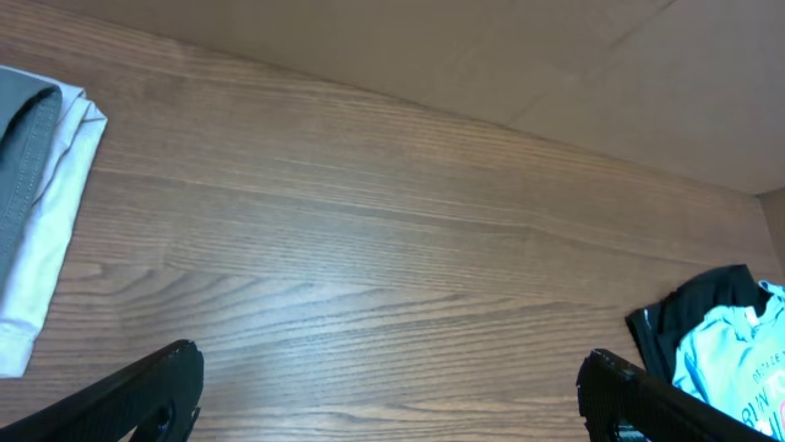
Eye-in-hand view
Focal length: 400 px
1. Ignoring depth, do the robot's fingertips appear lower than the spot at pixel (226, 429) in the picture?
No.
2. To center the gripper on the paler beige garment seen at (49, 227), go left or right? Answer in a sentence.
Pretty sure it's left.
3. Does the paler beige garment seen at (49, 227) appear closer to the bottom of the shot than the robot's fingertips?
No.
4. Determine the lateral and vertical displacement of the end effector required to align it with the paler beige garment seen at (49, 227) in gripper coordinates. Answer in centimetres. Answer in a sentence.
It's 28.6 centimetres left and 7.6 centimetres down in the gripper's frame.
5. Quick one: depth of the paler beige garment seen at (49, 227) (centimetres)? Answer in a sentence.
The depth is 32.7 centimetres.
